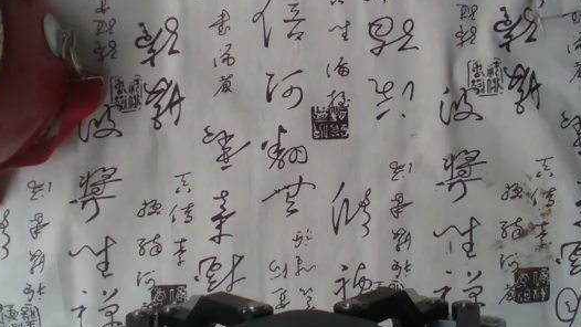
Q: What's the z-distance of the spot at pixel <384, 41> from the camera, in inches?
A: Around 16.3 inches
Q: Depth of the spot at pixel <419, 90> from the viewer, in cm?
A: Around 41.4 centimetres
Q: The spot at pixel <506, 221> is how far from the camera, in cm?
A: Around 41.4 centimetres
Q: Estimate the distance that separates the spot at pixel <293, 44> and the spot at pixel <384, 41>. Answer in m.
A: Around 0.077 metres
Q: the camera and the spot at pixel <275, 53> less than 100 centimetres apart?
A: Yes
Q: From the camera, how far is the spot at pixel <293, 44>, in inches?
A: Around 16.5 inches
